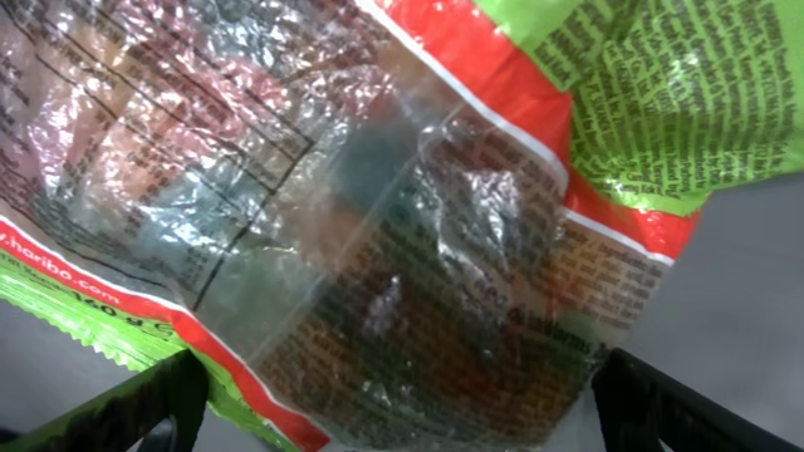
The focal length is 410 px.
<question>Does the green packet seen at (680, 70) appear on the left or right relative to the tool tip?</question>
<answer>Pretty sure it's right.</answer>
